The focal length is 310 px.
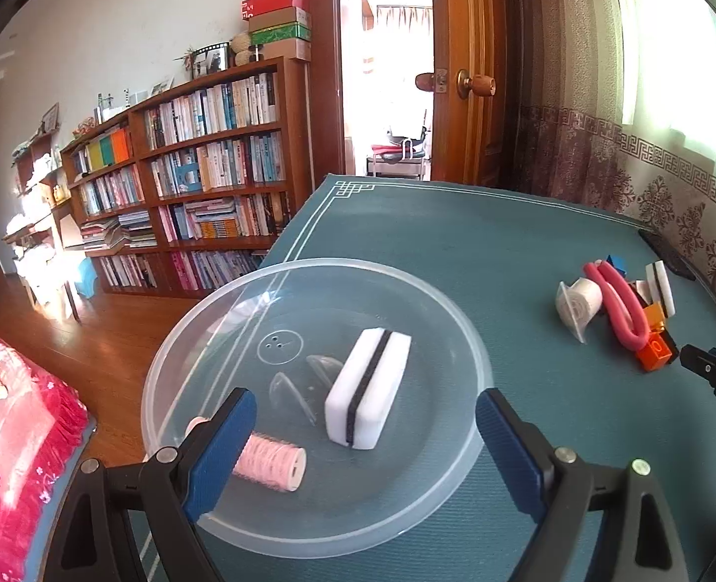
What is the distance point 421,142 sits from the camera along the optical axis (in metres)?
2.638

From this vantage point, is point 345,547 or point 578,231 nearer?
point 345,547

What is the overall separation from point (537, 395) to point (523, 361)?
0.106 feet

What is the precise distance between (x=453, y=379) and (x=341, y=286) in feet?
0.405

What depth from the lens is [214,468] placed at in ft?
0.227

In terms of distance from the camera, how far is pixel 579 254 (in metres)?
0.341

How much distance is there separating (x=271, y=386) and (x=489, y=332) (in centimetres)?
17.7

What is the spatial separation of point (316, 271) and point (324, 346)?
0.223 ft

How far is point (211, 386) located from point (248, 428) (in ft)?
0.415

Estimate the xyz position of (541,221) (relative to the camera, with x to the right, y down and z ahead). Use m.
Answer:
(0.294, -0.117, 0.419)

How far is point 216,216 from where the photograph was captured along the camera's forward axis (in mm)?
1279

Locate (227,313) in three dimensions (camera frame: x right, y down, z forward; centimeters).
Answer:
(-10.8, 1.8, 23.6)

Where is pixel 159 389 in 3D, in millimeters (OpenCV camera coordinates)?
(-134, 63, 165)

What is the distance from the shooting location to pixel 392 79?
10.342ft

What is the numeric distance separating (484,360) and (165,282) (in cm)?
180.6

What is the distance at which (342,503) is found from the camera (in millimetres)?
134

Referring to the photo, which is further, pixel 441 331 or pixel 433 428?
pixel 441 331

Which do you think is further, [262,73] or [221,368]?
[262,73]

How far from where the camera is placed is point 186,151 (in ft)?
3.626

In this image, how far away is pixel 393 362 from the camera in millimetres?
158

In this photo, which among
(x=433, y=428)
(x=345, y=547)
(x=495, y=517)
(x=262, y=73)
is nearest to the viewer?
(x=345, y=547)

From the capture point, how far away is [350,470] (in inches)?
5.93

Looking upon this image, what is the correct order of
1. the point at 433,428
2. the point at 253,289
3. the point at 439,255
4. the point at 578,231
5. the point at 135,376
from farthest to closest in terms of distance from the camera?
the point at 135,376 → the point at 578,231 → the point at 439,255 → the point at 253,289 → the point at 433,428
